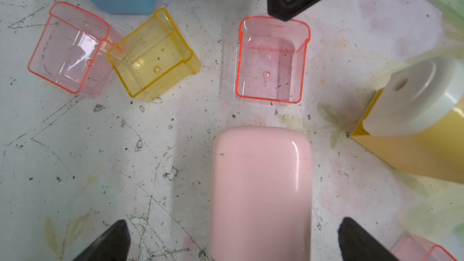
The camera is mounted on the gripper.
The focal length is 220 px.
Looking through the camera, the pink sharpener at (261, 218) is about 4.2 in away.
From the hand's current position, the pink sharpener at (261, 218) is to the right.
